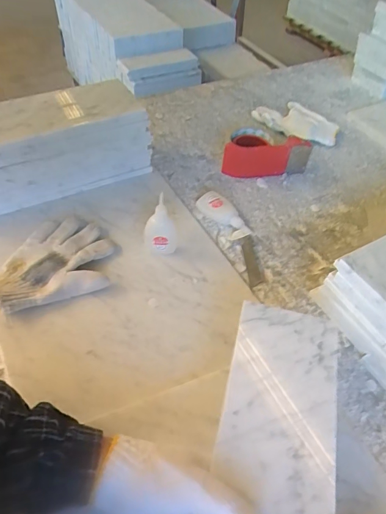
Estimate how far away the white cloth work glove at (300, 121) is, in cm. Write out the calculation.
Endpoints: (257, 107), (335, 143)
True span ≈ 17.1 cm
Apparent span = √((335 - 257)² + (143 - 107)²) = 86 px
Focal length ≈ 400 px
Distance from the camera = focal length · true span / apparent span = 400 · 17.1 / 86 = 79.5 cm
